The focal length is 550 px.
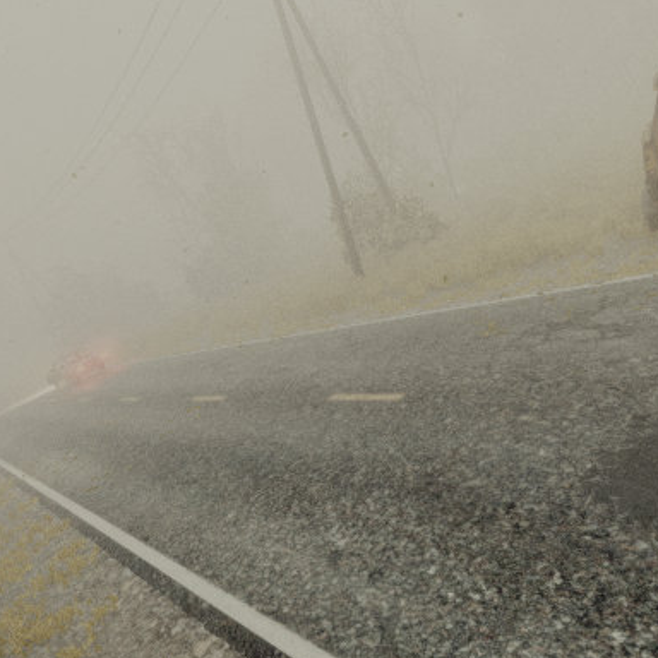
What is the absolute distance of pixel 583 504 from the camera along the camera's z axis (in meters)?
4.28

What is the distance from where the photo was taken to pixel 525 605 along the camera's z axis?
3.62 meters

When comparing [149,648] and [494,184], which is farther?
[494,184]

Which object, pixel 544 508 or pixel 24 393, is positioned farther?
pixel 24 393

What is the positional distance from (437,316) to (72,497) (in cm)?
777

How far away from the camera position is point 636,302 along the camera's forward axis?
7.60 meters

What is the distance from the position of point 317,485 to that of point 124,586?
2.68 meters

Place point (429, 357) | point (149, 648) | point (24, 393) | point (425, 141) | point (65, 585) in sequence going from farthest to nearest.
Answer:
point (425, 141)
point (24, 393)
point (429, 357)
point (65, 585)
point (149, 648)

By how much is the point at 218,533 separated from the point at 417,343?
4.91m

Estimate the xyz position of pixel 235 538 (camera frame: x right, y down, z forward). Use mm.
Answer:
(-1057, 2363, 5866)

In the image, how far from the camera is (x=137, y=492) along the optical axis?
8.40 m

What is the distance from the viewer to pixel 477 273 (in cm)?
1277

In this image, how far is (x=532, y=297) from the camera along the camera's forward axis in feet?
31.8

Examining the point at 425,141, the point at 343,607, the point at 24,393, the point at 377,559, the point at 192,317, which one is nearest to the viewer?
the point at 343,607

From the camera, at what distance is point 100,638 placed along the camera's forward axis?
538 centimetres

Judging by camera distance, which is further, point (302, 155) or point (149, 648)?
point (302, 155)

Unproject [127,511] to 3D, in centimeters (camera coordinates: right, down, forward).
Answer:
(-310, 281, 790)

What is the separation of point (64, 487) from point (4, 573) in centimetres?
271

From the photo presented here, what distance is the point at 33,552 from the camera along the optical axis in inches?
328

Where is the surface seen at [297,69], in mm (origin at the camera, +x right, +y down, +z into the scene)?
(-1094, -7877, 17669)

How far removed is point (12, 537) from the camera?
30.8 feet

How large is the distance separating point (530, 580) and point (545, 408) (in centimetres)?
233

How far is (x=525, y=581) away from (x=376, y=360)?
591cm
